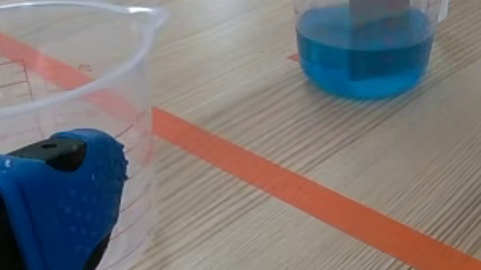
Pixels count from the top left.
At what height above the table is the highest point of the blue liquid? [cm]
approximately 5.0 cm

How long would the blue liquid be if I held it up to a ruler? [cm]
approximately 7.3 cm

